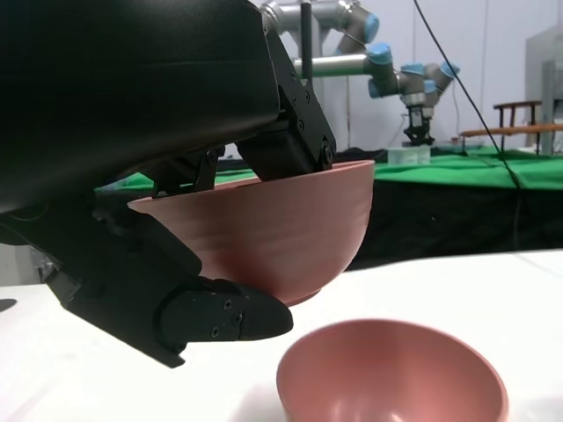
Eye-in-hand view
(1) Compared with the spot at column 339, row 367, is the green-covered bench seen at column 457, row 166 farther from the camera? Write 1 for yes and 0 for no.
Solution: 1
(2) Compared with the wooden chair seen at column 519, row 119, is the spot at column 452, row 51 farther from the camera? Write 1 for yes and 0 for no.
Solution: 1
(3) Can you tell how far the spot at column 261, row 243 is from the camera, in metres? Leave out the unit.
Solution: 0.120
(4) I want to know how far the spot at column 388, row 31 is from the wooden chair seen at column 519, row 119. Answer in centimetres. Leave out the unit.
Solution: 112.7
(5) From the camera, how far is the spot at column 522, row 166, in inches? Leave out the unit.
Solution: 33.6
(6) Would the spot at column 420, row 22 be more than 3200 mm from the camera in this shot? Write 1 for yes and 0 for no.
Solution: 0
